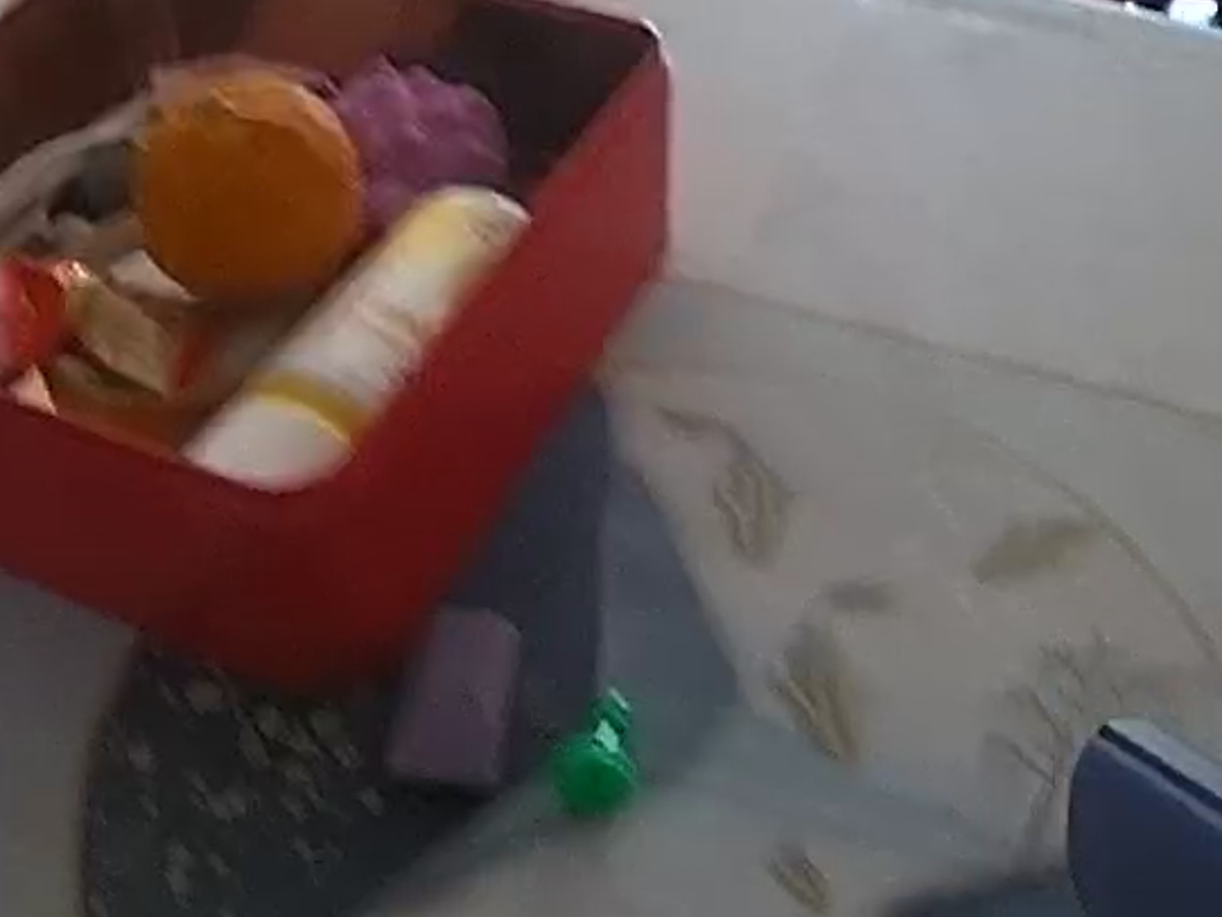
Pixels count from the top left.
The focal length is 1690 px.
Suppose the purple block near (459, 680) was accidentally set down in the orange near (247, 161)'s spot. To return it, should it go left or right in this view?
Right.
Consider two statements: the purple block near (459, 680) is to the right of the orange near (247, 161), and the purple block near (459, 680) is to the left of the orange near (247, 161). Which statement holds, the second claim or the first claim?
The first claim.
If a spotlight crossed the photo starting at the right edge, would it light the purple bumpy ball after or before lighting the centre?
After.
